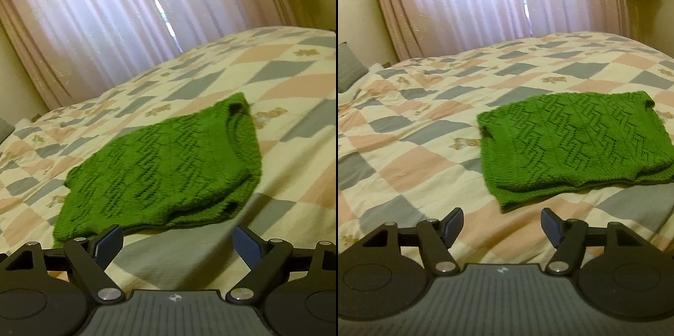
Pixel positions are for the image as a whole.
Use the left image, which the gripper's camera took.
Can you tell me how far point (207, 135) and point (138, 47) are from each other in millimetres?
1871

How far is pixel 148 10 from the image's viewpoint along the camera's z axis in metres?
1.629

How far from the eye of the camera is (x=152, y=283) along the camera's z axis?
0.679ft

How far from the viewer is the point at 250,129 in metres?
0.320

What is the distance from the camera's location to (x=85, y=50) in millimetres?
1826

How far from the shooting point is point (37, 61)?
181.0cm

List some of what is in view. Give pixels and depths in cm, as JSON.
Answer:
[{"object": "sweater", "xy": [160, 172], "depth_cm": 33.0}]

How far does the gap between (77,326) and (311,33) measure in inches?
40.40

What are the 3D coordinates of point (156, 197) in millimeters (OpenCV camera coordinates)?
(-16, 40, 304)

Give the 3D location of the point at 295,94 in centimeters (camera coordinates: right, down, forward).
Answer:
(24.0, -14.3, 35.5)

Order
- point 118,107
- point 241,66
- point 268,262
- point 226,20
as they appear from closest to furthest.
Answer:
1. point 268,262
2. point 241,66
3. point 118,107
4. point 226,20

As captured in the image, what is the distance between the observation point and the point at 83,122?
3.549 ft

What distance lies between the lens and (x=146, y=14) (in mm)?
1657

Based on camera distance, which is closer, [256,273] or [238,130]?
[256,273]

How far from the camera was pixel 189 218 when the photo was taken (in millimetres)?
250

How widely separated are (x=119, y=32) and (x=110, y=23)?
0.138 m

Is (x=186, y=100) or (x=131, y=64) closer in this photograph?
(x=186, y=100)

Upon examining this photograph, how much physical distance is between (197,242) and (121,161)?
0.758 feet
